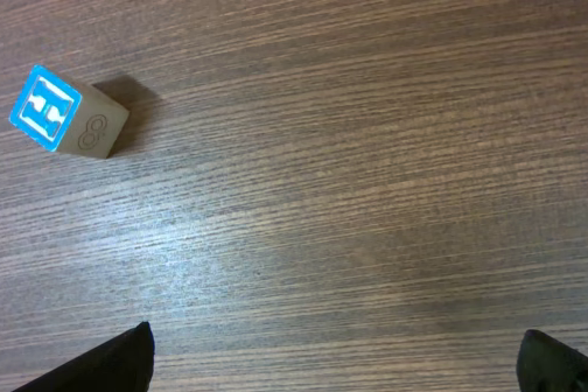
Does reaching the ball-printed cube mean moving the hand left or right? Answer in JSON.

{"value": "left"}

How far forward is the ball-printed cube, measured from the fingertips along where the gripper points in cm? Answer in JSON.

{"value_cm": 10.2}

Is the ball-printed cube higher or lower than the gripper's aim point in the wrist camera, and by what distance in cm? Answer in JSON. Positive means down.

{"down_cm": -3.9}

